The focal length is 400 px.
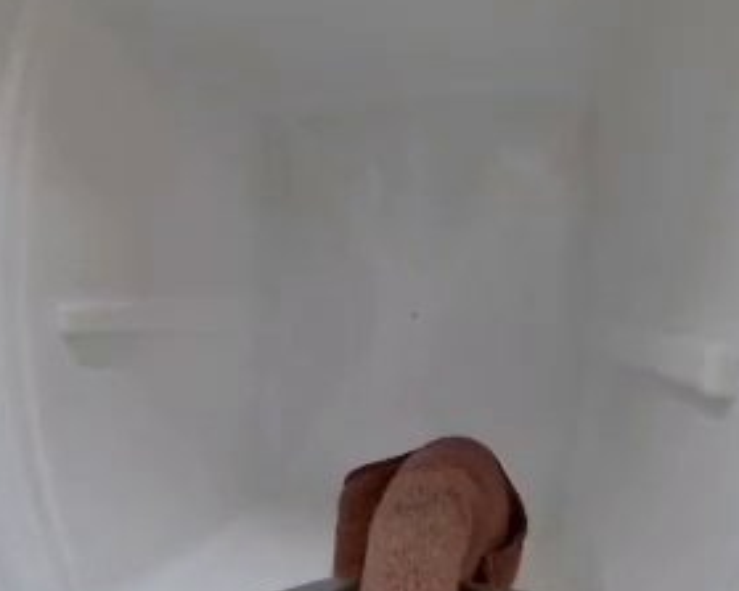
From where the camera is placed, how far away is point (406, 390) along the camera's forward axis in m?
0.241

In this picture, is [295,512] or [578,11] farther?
[295,512]

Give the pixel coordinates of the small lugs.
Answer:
[692,369]

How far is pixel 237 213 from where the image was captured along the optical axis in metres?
0.249

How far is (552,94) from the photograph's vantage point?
0.193m

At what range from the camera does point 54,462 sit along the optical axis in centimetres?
14.7

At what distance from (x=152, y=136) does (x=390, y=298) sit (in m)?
0.158

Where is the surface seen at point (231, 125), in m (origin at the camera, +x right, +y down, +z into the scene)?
(-0.085, -0.105, 0.240)

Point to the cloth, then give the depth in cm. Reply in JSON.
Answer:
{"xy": [417, 589], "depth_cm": 7.4}

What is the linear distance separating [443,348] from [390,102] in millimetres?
150

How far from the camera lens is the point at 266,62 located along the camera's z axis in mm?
202

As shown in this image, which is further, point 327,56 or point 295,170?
point 295,170

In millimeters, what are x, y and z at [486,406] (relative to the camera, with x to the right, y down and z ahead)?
(69, 66, 225)

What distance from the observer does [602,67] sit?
165 mm

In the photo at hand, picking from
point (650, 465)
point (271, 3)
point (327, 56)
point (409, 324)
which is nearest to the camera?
point (650, 465)

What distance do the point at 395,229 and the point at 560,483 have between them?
0.185 meters

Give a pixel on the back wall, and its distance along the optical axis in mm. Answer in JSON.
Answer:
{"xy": [411, 136], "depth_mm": 239}

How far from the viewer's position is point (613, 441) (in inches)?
6.52

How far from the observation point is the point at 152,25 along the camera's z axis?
164 millimetres

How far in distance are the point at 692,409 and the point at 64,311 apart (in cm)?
25.6
